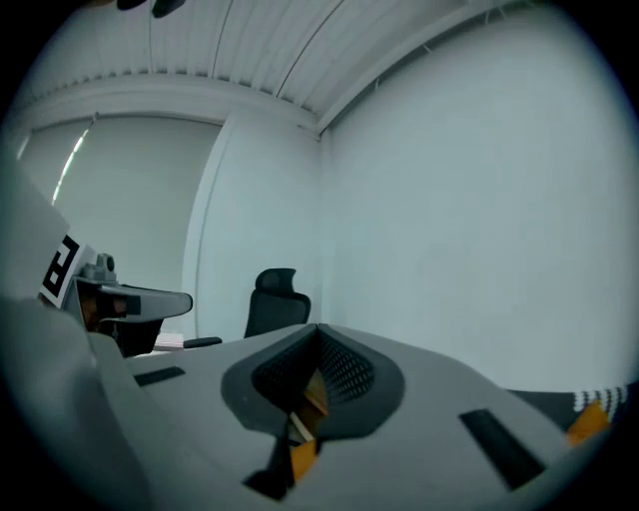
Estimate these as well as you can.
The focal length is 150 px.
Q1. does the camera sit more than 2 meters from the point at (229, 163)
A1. no

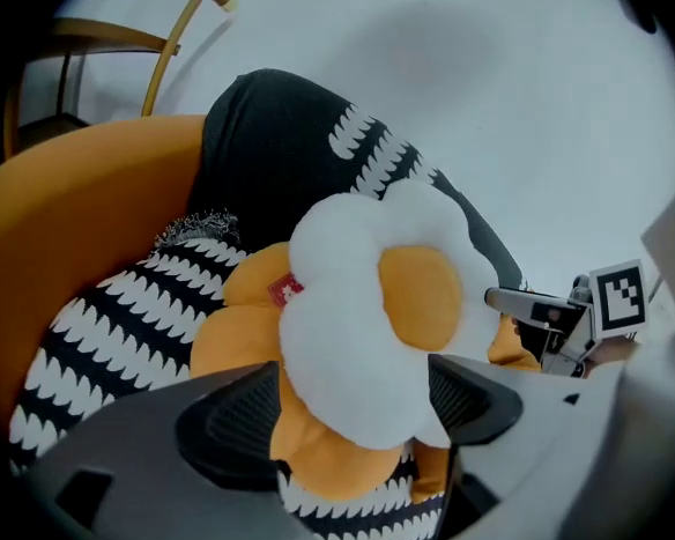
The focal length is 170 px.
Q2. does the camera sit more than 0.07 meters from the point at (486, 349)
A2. yes

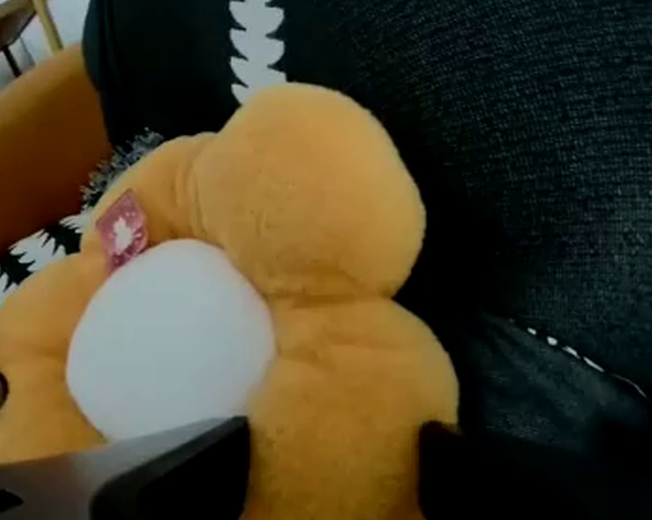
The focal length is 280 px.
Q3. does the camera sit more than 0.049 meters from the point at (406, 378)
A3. yes

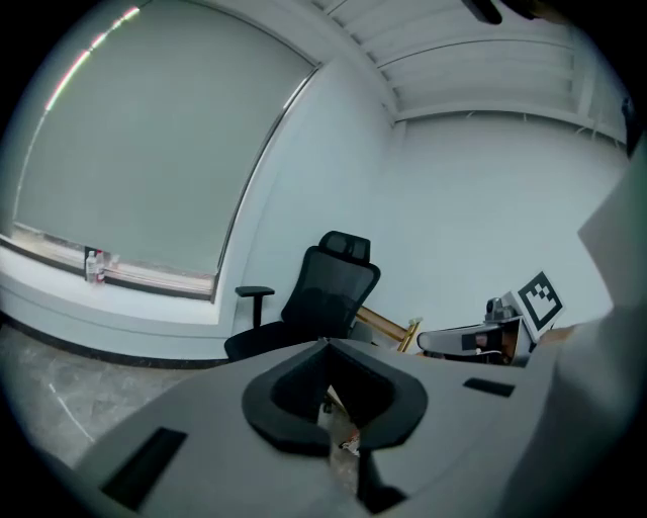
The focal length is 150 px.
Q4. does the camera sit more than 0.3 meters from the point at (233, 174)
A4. yes

